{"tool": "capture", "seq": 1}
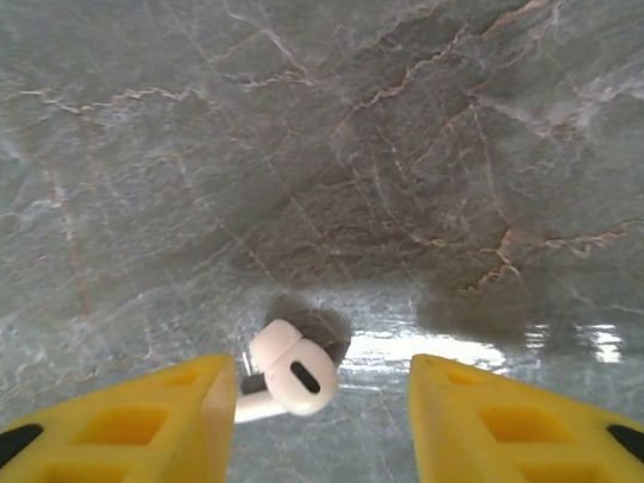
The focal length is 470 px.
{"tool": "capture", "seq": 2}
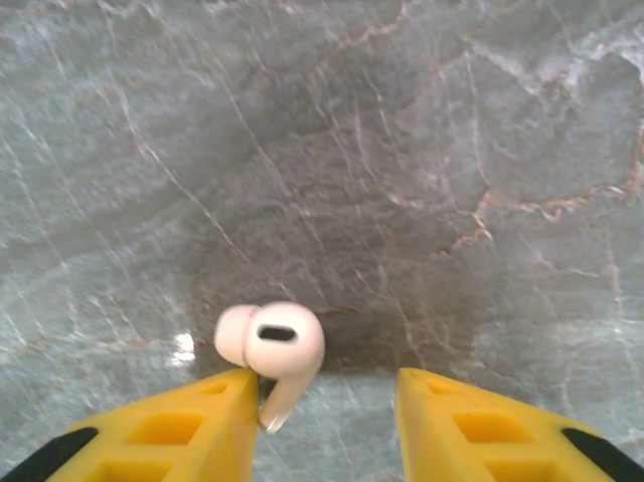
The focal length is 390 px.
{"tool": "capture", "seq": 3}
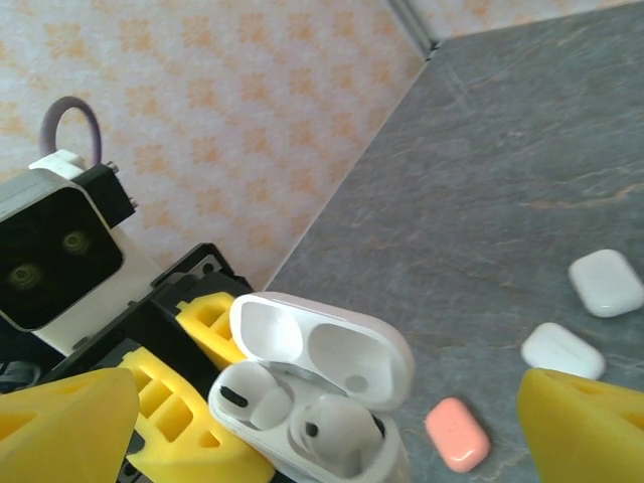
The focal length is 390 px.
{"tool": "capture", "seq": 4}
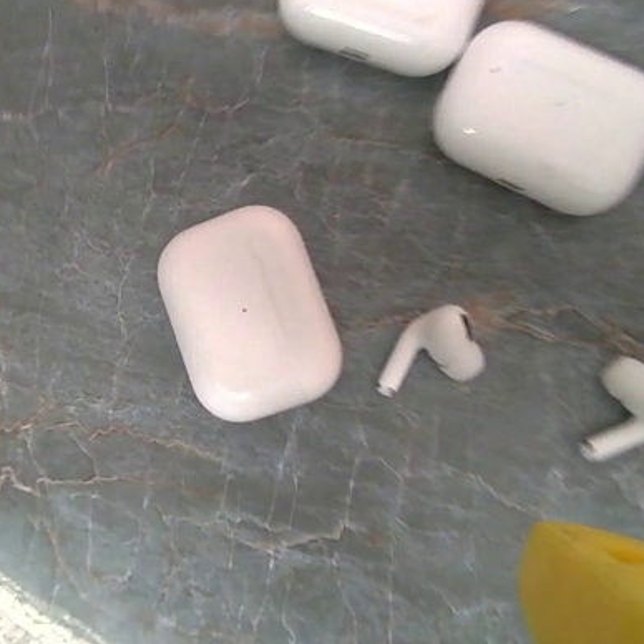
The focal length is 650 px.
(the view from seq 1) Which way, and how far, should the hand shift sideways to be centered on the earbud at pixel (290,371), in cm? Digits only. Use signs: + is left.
0.7
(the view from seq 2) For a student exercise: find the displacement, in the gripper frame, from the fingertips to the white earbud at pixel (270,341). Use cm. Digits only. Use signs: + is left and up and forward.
1.2, 1.8, -0.6
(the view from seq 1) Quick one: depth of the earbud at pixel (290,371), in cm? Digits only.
10.2
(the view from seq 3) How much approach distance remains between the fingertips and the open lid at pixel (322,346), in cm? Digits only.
1.1
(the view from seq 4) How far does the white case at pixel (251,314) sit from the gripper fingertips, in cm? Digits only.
9.6
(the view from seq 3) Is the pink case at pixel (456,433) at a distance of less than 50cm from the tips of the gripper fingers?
yes
